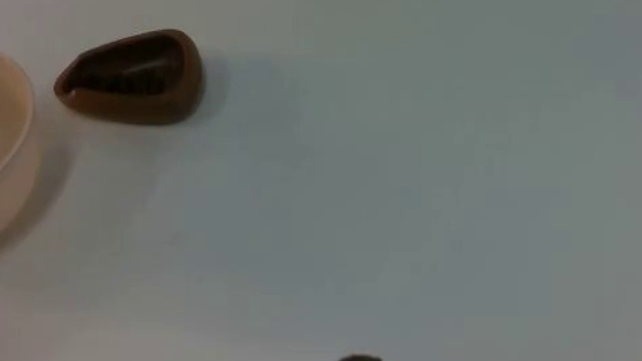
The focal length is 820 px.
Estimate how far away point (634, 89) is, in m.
0.560
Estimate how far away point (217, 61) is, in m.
0.589
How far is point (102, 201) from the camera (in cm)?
50.7
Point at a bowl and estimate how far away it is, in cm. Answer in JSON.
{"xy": [15, 158], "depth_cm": 44.2}
